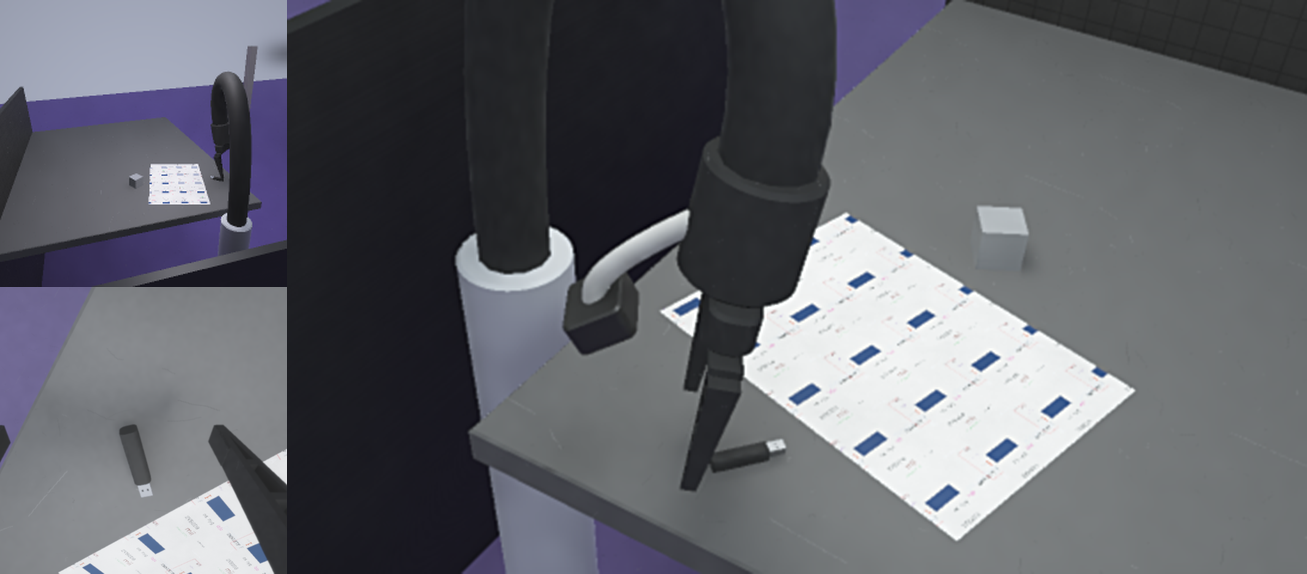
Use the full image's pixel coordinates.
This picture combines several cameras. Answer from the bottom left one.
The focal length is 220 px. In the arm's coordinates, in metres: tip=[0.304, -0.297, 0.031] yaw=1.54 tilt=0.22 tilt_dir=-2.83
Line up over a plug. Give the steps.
Plug: pixel (136, 459)
Going straight down, the gripper lands at: (116, 403)
Gap right in the picture ~ 0.014 m
Gap up in the picture ~ -0.031 m
Picture right, in the arm's axes = (cos(yaw), sin(yaw)) = (cos(1.54), sin(1.54)) = (0.031, 1.000)
Picture up, in the arm's axes = (-sin(yaw), cos(yaw)) = (-1.000, 0.031)
Move = gap right * picture right + gap up * picture up = 0.014 * (0.031, 1.000) + (-0.031) * (-1.000, 0.031) = (0.031, 0.013) m
New position = tip + move = (0.304, -0.297) + (0.031, 0.013) = (0.335, -0.284) m
Length of the move = sqrt(0.031**2 + 0.013**2) = 0.034 m
Already lined up (within 0.02 m)? 0.034 >= 0.02, so no
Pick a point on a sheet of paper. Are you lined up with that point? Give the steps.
Sheet of paper: pixel (205, 530)
Going straight down, the gripper lands at: (116, 403)
Gap right in the picture ~ 0.073 m
Gap up in the picture ~ -0.104 m
Picture right, in the arm's axes = (cos(yaw), sin(yaw)) = (cos(1.54), sin(1.54)) = (0.031, 1.000)
Picture up, in the arm's axes = (-sin(yaw), cos(yaw)) = (-1.000, 0.031)
Move = gap right * picture right + gap up * picture up = 0.073 * (0.031, 1.000) + (-0.104) * (-1.000, 0.031) = (0.106, 0.070) m
New position = tip + move = (0.304, -0.297) + (0.106, 0.070) = (0.410, -0.227) m
Length of the move = sqrt(0.106**2 + 0.070**2) = 0.127 m
Lined up (within 0.02 m)? 0.127 >= 0.02, so no
